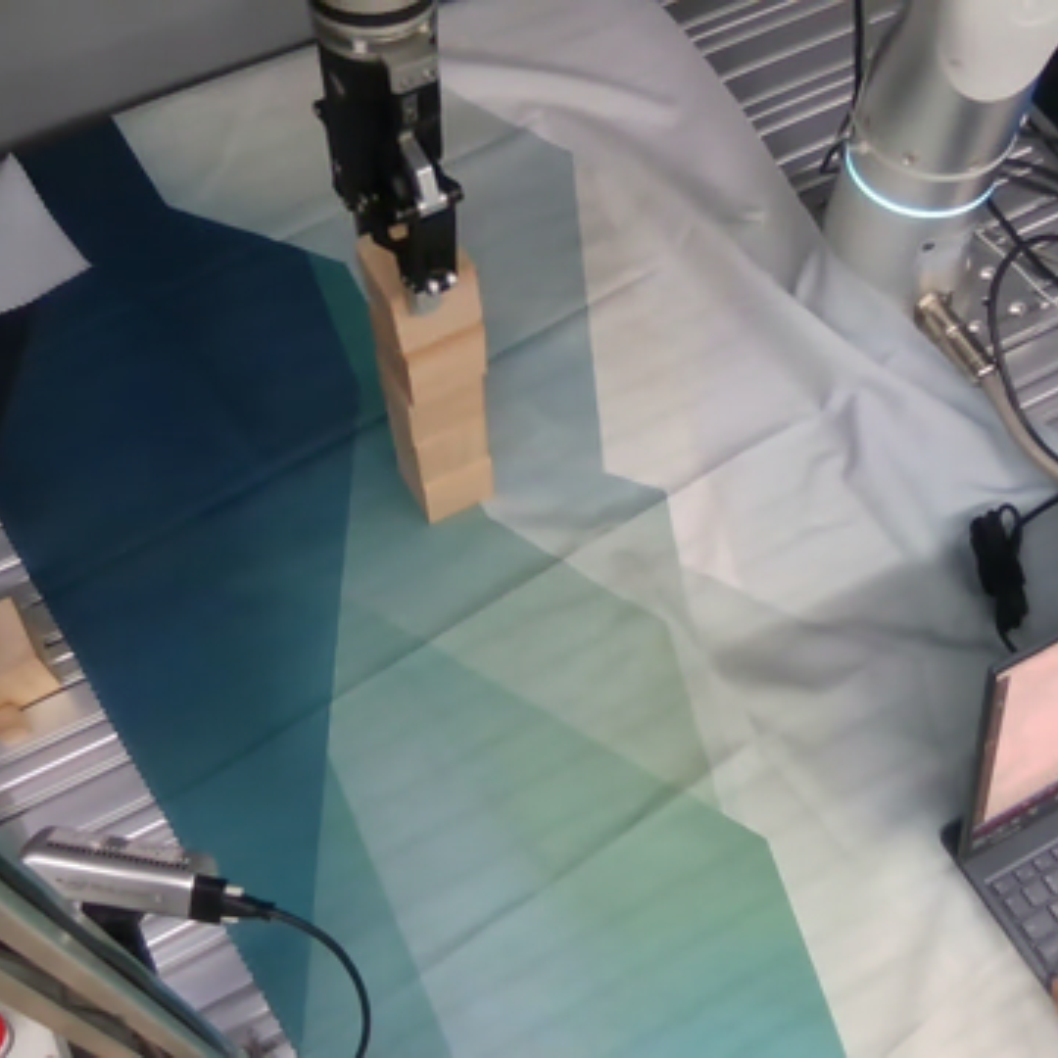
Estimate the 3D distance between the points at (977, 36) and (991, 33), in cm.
1.0
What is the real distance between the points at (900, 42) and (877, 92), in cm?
4.9
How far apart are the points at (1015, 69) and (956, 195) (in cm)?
12.8
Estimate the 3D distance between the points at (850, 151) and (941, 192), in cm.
8.1
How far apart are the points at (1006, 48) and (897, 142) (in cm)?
11.7
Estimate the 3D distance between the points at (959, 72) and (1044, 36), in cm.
5.9
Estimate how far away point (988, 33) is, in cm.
91.0
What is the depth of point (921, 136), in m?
1.011
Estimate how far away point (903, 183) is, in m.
1.056
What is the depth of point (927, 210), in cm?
107.5
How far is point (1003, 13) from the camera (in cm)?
89.5
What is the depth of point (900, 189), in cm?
106.2
